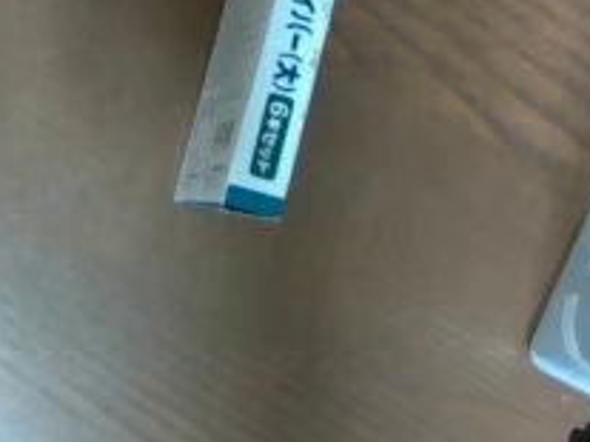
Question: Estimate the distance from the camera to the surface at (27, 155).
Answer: The depth of the surface at (27, 155) is 357mm.

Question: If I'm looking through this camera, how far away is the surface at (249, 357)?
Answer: Measured from the camera, the surface at (249, 357) is 385mm away.

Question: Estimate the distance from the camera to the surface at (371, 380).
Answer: The surface at (371, 380) has a depth from the camera of 401mm.

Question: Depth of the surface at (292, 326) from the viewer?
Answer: The distance from the camera to the surface at (292, 326) is 390mm.

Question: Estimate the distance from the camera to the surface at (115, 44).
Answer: From the lens, the surface at (115, 44) is about 367mm away.

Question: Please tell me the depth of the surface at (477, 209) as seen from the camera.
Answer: Relative to the camera, the surface at (477, 209) sits at a depth of 413mm.

